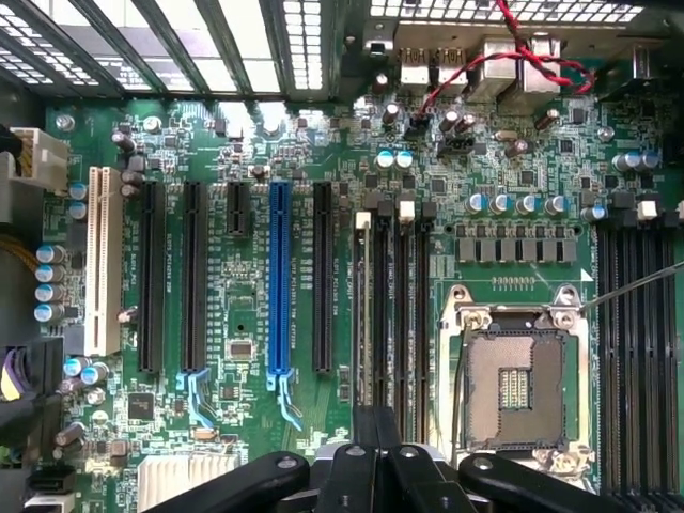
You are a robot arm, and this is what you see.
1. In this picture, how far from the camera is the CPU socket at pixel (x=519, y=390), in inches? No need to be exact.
8 inches.
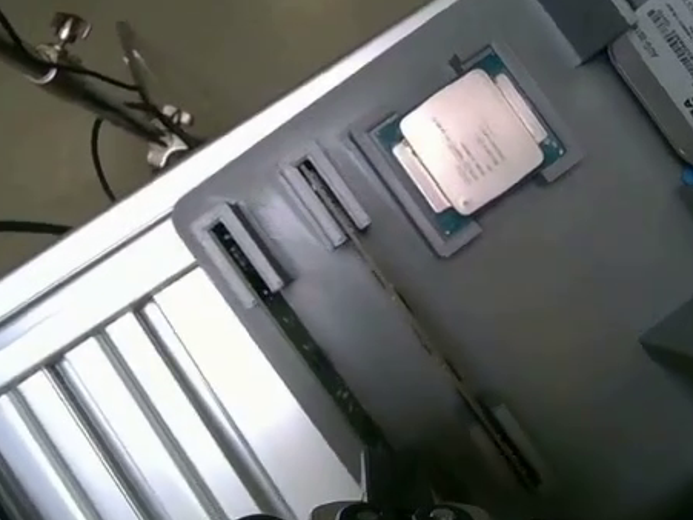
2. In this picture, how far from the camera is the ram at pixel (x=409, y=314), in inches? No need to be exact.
9 inches.
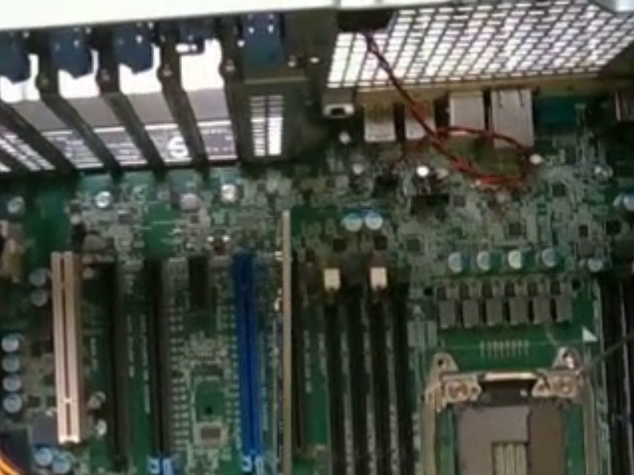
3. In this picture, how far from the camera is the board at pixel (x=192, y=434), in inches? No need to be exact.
14 inches.
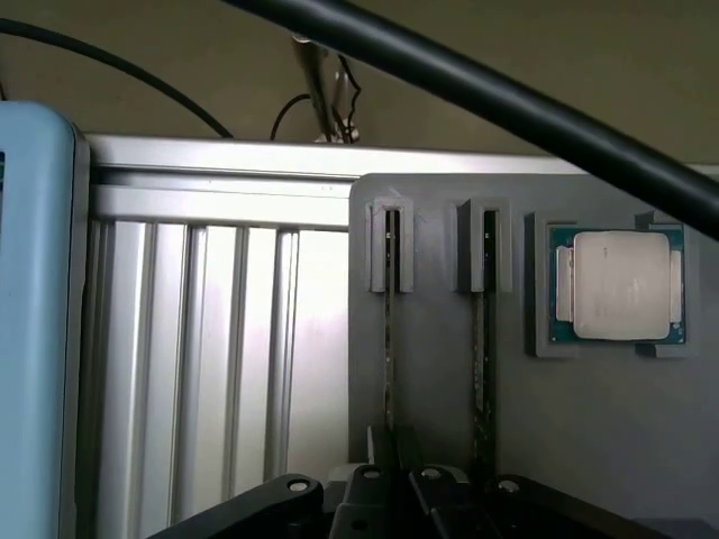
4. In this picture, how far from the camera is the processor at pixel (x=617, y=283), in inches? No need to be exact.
7 inches.
